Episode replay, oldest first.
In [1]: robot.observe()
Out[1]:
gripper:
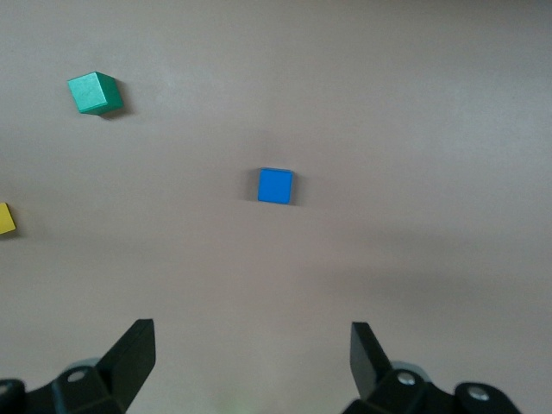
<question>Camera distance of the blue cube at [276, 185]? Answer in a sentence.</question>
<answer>The camera's distance to the blue cube at [276, 185] comes out to 20.1 in.</answer>
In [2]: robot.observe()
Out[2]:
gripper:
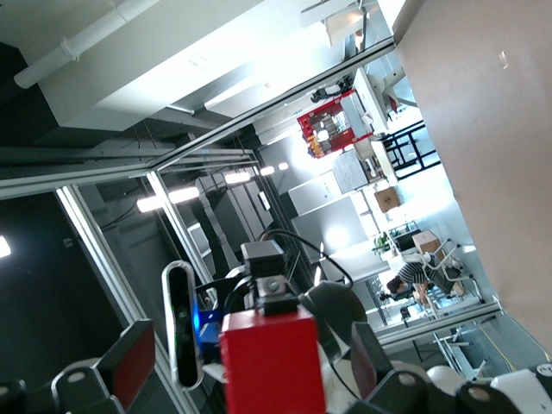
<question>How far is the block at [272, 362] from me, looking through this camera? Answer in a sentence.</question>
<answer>The depth of the block at [272, 362] is 7.6 in.</answer>
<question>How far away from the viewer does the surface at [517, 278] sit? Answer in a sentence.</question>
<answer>In this image, the depth of the surface at [517, 278] is roughly 42.3 in.</answer>
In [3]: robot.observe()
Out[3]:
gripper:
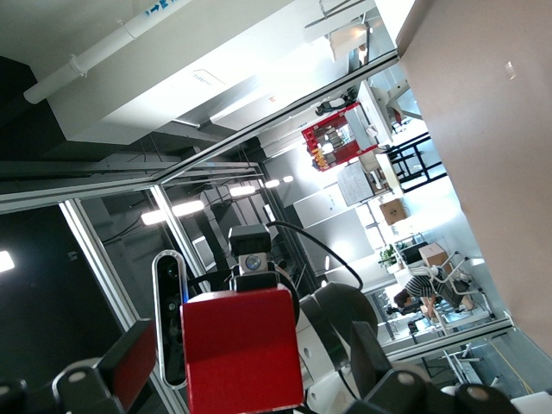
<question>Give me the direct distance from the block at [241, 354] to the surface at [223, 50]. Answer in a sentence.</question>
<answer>A straight line from the block at [241, 354] to the surface at [223, 50] would be 118.7 in long.</answer>
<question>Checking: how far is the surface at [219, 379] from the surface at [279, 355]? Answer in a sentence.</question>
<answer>distance from the surface at [219, 379] to the surface at [279, 355] is roughly 1.3 in</answer>
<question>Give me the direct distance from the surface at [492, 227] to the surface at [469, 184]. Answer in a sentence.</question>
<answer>The real-world distance between the surface at [492, 227] and the surface at [469, 184] is approximately 6.4 in.</answer>
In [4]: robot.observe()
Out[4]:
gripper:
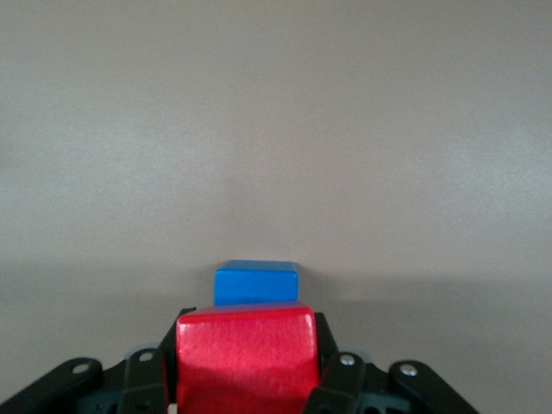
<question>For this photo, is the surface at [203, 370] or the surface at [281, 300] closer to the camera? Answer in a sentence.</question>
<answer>Of the two, the surface at [203, 370] and the surface at [281, 300], the one nearest the camera is the surface at [203, 370].</answer>
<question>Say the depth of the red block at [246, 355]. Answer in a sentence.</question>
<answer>Along the camera's viewing axis, the red block at [246, 355] is 4.7 in out.</answer>
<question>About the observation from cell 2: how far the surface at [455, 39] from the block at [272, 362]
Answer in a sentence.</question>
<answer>The block at [272, 362] lies at a distance from the surface at [455, 39] of about 35.1 in.</answer>
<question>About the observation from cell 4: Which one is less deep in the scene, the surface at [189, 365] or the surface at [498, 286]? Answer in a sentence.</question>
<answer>Between the surface at [189, 365] and the surface at [498, 286], the lens is nearest to the surface at [189, 365].</answer>
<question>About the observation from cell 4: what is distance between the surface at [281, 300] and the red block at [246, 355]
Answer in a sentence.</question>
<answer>The Euclidean distance from the surface at [281, 300] to the red block at [246, 355] measures 2.5 in.</answer>
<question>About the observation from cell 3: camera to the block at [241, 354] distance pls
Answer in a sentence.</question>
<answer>The distance between the lens and the block at [241, 354] is 7.0 in.</answer>
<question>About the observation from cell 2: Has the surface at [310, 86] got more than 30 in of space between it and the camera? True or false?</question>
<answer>true</answer>
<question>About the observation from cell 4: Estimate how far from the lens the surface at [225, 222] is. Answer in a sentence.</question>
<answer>The estimated depth of the surface at [225, 222] from the camera is 9.5 in.</answer>
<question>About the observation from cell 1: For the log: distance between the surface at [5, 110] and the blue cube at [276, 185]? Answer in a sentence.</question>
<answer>The real-world distance between the surface at [5, 110] and the blue cube at [276, 185] is approximately 18.6 in.</answer>
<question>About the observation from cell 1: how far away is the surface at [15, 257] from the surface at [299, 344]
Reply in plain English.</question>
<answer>Straight-line distance, the surface at [299, 344] to the surface at [15, 257]: 21.6 in.</answer>
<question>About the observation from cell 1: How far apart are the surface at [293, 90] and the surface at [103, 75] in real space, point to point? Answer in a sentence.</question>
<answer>In the real scene, the surface at [293, 90] and the surface at [103, 75] are separated by 11.6 in, point to point.</answer>
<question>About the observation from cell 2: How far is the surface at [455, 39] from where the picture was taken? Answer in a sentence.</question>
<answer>Relative to the camera, the surface at [455, 39] sits at a depth of 31.3 in.</answer>
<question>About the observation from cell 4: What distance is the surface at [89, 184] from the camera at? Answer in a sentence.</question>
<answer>The camera is separated from the surface at [89, 184] by 9.7 in.</answer>
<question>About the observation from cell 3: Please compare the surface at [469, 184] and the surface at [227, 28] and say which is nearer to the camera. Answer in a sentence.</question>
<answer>Depth-wise, of the surface at [469, 184] and the surface at [227, 28], the nearer is the surface at [469, 184].</answer>
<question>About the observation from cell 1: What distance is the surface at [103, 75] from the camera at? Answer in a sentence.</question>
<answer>The surface at [103, 75] is at a depth of 19.9 in.</answer>
